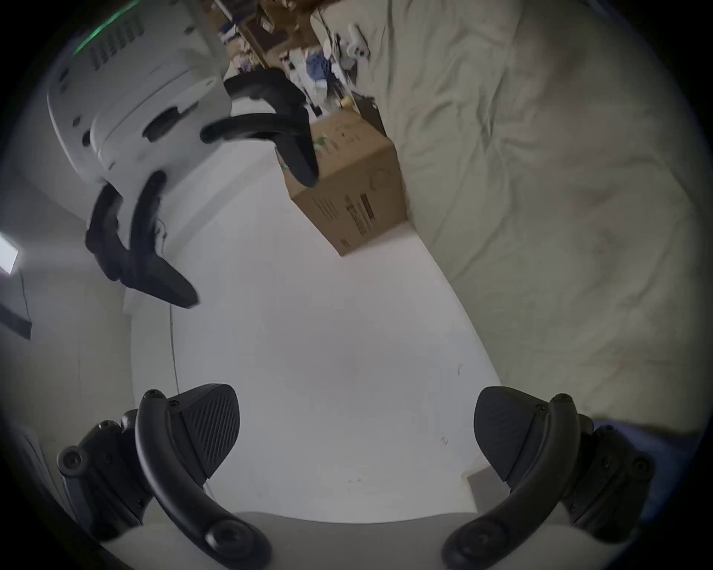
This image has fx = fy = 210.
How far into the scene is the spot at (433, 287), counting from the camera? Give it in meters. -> 1.15
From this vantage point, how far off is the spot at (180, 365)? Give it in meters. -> 1.69
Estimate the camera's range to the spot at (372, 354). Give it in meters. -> 1.14
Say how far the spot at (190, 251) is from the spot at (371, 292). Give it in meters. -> 2.46
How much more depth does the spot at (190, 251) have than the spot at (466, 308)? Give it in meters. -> 1.20
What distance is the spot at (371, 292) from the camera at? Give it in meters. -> 1.26
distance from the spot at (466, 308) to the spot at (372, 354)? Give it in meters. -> 0.57
